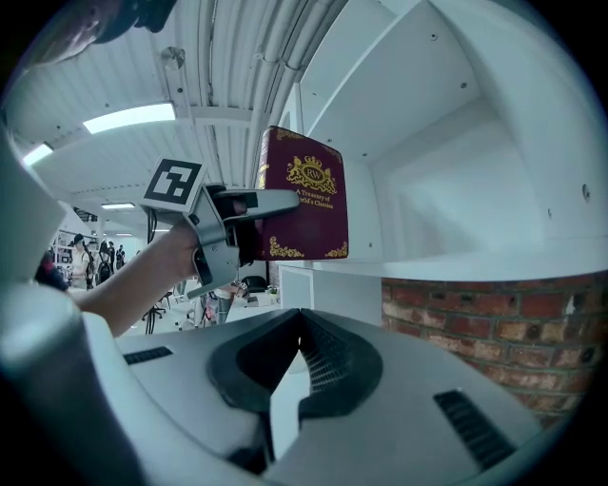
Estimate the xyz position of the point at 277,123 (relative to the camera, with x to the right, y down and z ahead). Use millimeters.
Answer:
(-254, -1139, 1119)

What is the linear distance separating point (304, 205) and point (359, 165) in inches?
12.54

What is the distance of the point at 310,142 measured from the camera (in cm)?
22.7

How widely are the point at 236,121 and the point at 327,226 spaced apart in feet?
5.768

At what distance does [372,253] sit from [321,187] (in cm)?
24.8

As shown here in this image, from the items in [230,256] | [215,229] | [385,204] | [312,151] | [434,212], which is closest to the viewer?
[215,229]

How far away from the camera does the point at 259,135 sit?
50.68 inches

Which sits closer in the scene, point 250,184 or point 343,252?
point 343,252

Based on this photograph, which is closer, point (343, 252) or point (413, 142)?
point (343, 252)

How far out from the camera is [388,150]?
1.116 ft

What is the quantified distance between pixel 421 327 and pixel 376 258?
0.256 m

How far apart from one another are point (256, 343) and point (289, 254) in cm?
13.6

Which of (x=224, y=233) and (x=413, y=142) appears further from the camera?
(x=413, y=142)

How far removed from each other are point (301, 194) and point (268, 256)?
0.103 m

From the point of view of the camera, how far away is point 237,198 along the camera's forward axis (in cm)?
15.4

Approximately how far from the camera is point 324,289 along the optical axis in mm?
306

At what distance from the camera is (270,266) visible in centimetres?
241.1

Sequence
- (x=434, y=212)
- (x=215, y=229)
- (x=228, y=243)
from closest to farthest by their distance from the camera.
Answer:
(x=215, y=229), (x=228, y=243), (x=434, y=212)

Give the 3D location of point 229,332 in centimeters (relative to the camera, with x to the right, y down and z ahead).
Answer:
(-3.8, 4.7, 6.3)

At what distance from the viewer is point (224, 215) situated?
5.95 inches

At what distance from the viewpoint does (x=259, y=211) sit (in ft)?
0.530

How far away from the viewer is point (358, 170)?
394 mm

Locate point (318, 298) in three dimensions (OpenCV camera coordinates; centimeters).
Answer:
(3.1, 11.9, 29.9)
